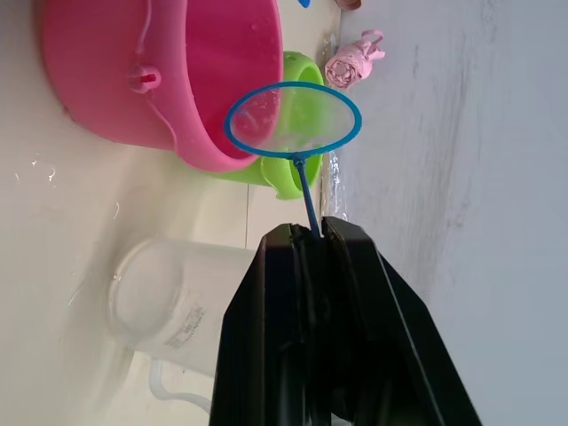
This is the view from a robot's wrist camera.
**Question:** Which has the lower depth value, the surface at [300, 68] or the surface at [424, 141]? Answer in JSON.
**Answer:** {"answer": "surface at [300, 68]"}

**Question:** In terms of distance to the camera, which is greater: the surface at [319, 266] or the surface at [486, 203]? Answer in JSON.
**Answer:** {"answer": "surface at [486, 203]"}

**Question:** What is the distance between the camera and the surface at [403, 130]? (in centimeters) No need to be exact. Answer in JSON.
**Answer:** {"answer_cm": 66}

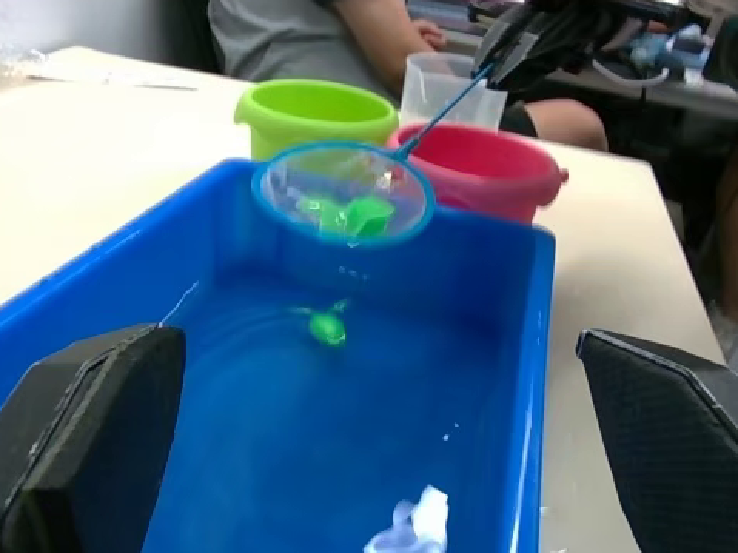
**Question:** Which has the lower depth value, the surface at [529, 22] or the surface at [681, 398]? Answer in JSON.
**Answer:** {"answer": "surface at [681, 398]"}

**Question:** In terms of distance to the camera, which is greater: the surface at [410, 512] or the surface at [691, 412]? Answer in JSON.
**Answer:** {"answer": "surface at [410, 512]"}

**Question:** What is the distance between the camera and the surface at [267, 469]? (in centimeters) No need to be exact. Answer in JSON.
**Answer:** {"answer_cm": 25}

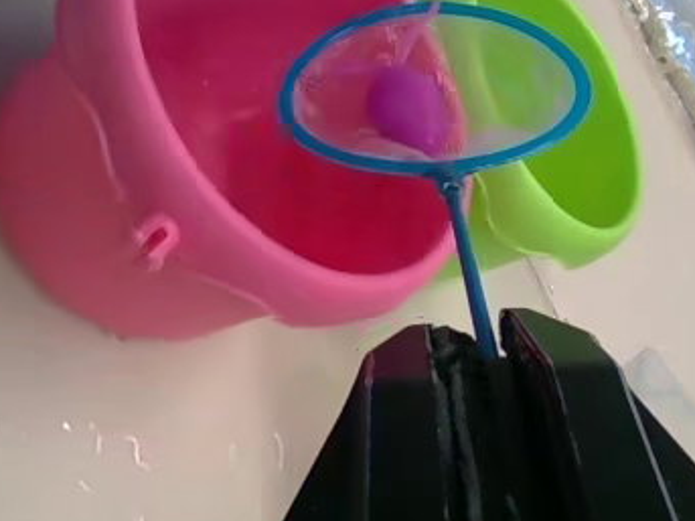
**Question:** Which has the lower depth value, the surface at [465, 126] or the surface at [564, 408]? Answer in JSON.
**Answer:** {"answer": "surface at [564, 408]"}

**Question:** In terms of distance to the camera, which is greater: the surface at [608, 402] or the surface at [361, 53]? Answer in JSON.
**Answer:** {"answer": "surface at [361, 53]"}

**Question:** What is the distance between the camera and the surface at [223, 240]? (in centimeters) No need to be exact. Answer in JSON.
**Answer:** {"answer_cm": 18}

